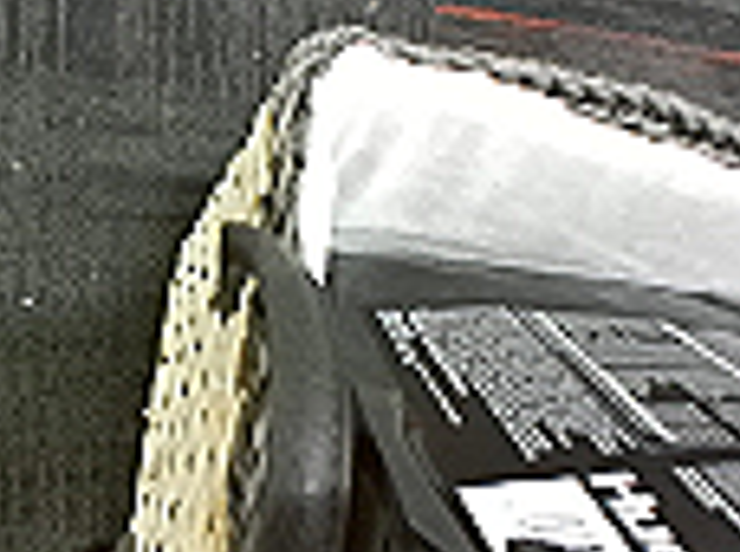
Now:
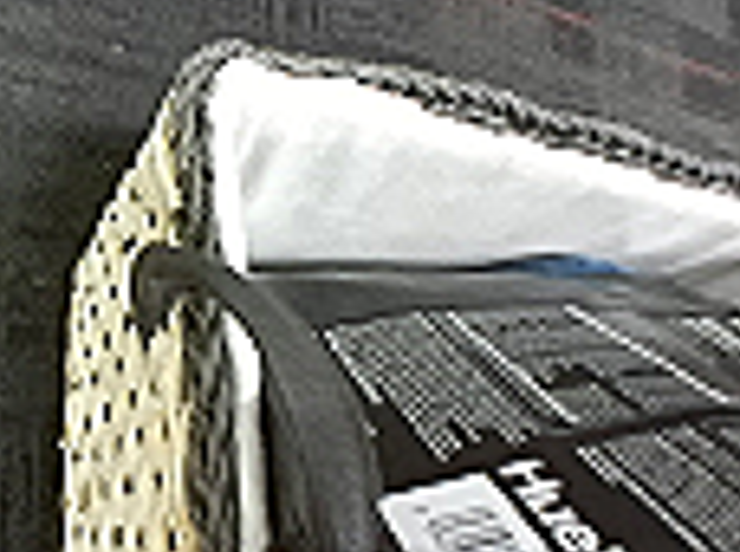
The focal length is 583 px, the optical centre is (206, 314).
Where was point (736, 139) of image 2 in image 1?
out of view
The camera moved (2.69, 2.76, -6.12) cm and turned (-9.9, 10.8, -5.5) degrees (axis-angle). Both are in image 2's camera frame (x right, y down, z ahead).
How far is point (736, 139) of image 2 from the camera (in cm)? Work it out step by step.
In image 1: out of view, so can't triangulate
Estimated depth ≈ 77.0 cm
